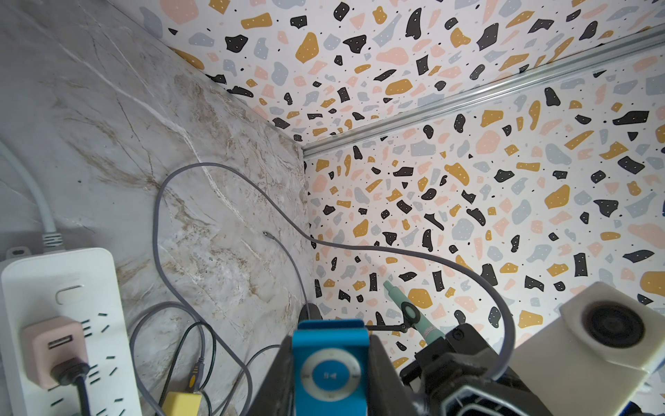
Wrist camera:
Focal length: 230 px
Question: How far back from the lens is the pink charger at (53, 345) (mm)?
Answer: around 176 millimetres

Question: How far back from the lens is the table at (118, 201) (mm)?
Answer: around 286 millimetres

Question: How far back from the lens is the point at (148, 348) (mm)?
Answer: around 295 millimetres

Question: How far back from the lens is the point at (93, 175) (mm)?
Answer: around 267 millimetres

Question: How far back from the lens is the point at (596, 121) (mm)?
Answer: around 565 millimetres

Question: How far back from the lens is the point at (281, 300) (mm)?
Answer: around 557 millimetres

